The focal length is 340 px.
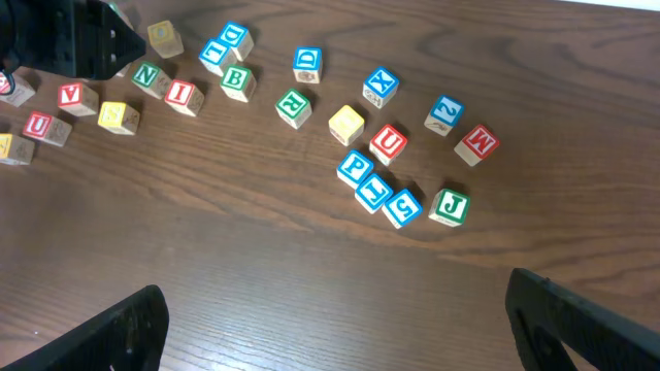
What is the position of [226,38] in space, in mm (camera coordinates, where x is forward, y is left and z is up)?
(411, 124, 179)

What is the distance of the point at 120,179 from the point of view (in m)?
0.413

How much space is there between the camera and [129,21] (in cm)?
46.3

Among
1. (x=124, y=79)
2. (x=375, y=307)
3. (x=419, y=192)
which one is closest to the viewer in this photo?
(x=375, y=307)

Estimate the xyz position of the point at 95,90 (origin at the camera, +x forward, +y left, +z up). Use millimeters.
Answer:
(443, 309, 125)

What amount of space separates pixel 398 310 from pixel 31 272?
1.415 ft

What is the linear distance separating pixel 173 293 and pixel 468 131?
15.36 inches

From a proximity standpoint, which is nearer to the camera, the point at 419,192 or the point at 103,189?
the point at 419,192

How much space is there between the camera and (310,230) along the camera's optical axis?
1.257 feet

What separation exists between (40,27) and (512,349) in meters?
0.517

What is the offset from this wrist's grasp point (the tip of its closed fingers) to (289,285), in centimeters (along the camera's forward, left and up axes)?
(27.6, 4.1, -7.9)

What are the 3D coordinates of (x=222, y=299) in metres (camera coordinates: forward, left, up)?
(0.373, 0.117, -0.129)

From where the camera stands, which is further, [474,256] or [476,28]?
[476,28]

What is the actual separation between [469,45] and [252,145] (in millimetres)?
301

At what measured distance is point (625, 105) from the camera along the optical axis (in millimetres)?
389

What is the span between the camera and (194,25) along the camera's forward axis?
455 mm

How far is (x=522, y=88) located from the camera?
403mm

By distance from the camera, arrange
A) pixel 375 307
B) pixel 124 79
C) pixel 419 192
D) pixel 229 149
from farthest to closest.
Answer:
pixel 124 79, pixel 229 149, pixel 419 192, pixel 375 307

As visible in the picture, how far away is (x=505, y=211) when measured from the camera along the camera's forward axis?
0.372 meters

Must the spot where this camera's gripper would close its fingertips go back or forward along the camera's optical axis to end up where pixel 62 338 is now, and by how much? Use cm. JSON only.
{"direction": "back", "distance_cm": 2.8}

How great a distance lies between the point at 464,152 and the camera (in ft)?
1.228

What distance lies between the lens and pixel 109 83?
44.4cm

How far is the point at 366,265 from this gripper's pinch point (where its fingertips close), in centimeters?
28.4

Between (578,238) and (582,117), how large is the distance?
5.63 inches

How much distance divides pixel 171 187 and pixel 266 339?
0.211 m

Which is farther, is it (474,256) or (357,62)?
(357,62)

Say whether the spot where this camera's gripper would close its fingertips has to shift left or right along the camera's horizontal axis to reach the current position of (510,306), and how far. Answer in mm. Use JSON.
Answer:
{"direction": "right", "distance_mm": 52}
